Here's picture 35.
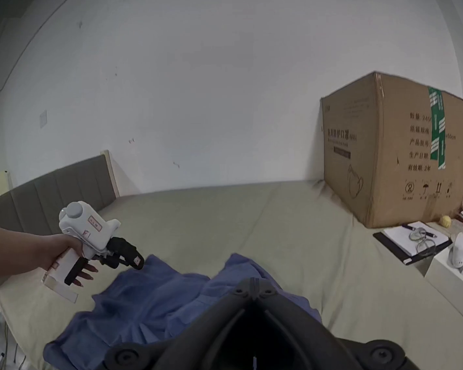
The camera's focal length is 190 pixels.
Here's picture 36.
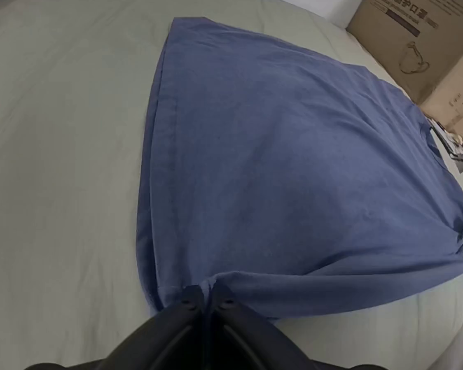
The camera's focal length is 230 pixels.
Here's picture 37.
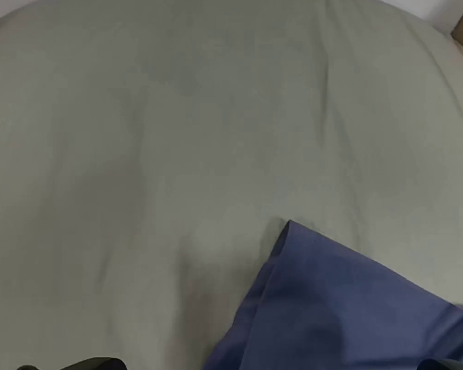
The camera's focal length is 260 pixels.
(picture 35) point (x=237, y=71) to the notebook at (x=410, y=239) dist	1143 mm
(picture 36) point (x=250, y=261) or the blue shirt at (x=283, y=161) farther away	the blue shirt at (x=283, y=161)
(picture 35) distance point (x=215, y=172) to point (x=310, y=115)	681 mm
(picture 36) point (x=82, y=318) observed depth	107 mm
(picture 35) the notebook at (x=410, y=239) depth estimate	348 mm
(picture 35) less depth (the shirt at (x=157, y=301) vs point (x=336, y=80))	the shirt at (x=157, y=301)
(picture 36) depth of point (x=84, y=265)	124 mm
